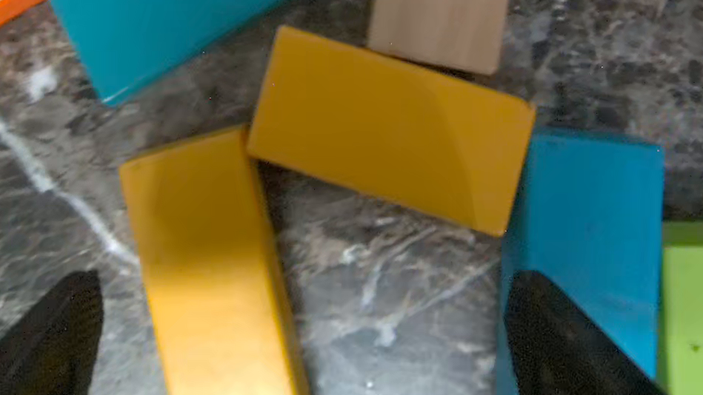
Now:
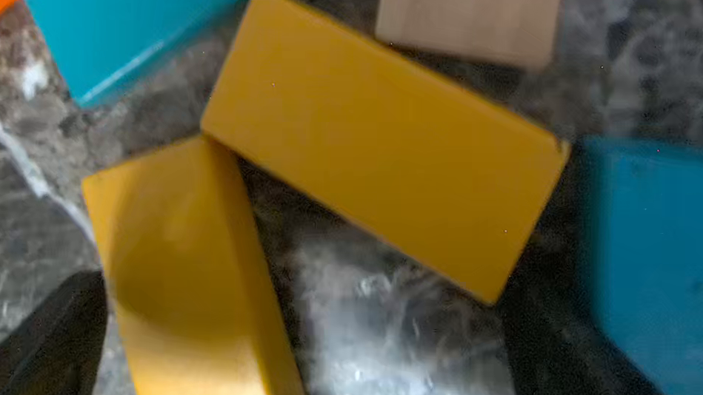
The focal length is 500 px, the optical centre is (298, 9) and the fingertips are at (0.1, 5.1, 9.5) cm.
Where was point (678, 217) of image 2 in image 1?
[582, 179]
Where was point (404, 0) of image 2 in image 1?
[391, 21]
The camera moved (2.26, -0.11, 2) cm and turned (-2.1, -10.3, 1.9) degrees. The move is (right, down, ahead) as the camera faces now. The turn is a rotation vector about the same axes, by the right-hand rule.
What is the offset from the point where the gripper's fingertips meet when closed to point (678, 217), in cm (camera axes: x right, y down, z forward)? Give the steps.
Match in image 1: (582, 179)
Lens distortion: small
Corrected for the turn = (582, 179) rotated by (2.1, 10.3, -1.9) degrees = (717, 168)
Parallax in y = 168 - 217 = -49 px
Pixels from centre = 168 - 9 = 159 px
Depth = (focal length * move down - pixels from centre * move ahead) / parallax = (500 * (-0.11) - 159 * 2) / (-49) = (-55 - 318) / (-49) = -373 / (-49) = 7.6 cm
Right of the camera: about 5.8 cm
Down from the camera: about 3.0 cm
Offset = (right, down, depth) - fingertips = (5.8, 3.0, 7.6) - (0.1, 5.1, 9.5) = (5.7, -2.1, -1.9) cm
If I closed now, would that point be between the fingertips? no
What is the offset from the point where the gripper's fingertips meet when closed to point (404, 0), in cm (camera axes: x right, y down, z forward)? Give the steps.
Match in image 1: (391, 21)
Lens distortion: small
Corrected for the turn = (391, 21) rotated by (2.1, 10.3, -1.9) degrees = (488, -2)
Parallax in x = 488 - 404 = 84 px
Pixels from centre = 488 - 298 = 190 px
Depth = (focal length * move right - pixels from centre * move ahead) / parallax = (500 * 2.26 - 190 * 2) / 84 = (1130 - 380) / 84 = 750 / 84 = 8.9 cm
Right of the camera = (x - centre x) * depth / focal length = (404 - 298) * 8.9 / 500 = 1.9 cm
Down from the camera = (y - centre y) * depth / focal length = (0 - 9) * 8.9 / 500 = -0.2 cm
Offset = (right, down, depth) - fingertips = (1.9, -0.2, 8.9) - (0.1, 5.1, 9.5) = (1.8, -5.3, -0.6) cm
If I closed now, would that point be between the fingertips? no
